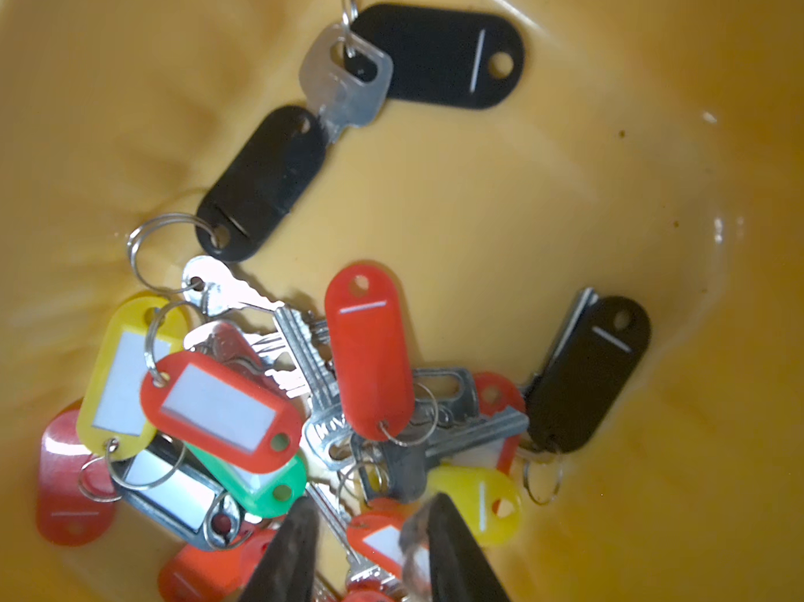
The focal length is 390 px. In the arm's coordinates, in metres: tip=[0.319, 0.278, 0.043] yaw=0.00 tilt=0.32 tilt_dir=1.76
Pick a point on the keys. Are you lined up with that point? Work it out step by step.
Keys: pixel (320, 385)
Where the gripper would land: (380, 453)
Offset right in the image ≈ -0.019 m
Offset up in the image ≈ 0.018 m
Image right, in the arm's axes = (cos(yaw), sin(yaw)) = (cos(0.00), sin(0.00)) = (1.000, 0.000)
Image up, in the arm's axes = (-sin(yaw), cos(yaw)) = (0.000, 1.000)
Move = offset right × image right + offset up × image up = -0.019 × (1.000, 0.000) + 0.018 × (0.000, 1.000) = (-0.019, 0.018) m
Target = tip + move = (0.319, 0.278) + (-0.019, 0.018) = (0.300, 0.296) m
Length of the move = √((-0.019)² + 0.018²) = 0.026 m
Lined up (within 0.02 m)? 0.026 ≥ 0.02, so no
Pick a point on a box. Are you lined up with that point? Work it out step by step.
Box: pixel (668, 178)
Where the gripper would land: (380, 453)
Offset right in the image ≈ 0.080 m
Offset up in the image ≈ 0.076 m
Image right, in the arm's axes = (cos(yaw), sin(yaw)) = (cos(0.00), sin(0.00)) = (1.000, 0.000)
Image up, in the arm's axes = (-sin(yaw), cos(yaw)) = (0.000, 1.000)
Move = offset right × image right + offset up × image up = 0.080 × (1.000, 0.000) + 0.076 × (0.000, 1.000) = (0.080, 0.076) m
Target = tip + move = (0.319, 0.278) + (0.080, 0.076) = (0.399, 0.354) m
Length of the move = √(0.080² + 0.076²) = 0.110 m
Lined up (within 0.02 m)? 0.110 ≥ 0.02, so no
